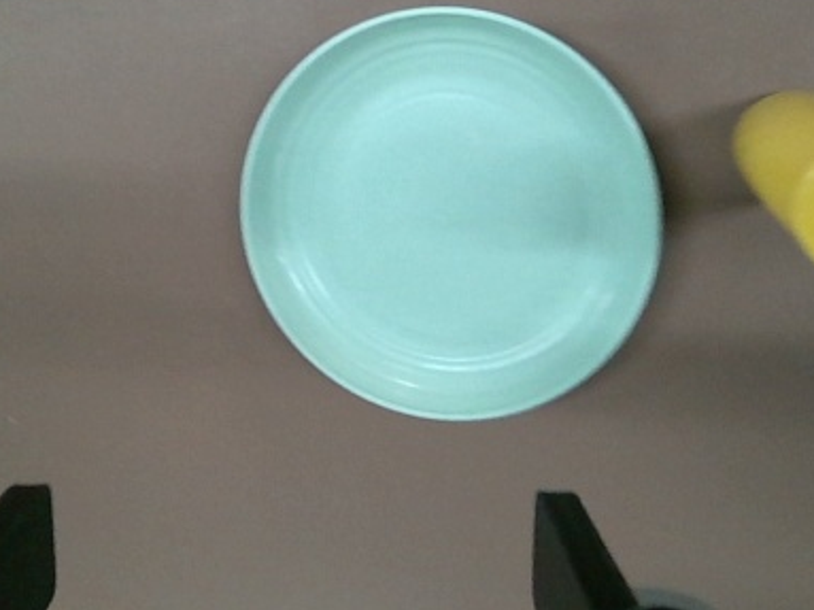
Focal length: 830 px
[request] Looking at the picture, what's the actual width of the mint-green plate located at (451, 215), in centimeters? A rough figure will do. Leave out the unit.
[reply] 20
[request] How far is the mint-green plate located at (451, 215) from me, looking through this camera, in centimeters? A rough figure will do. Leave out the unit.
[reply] 41
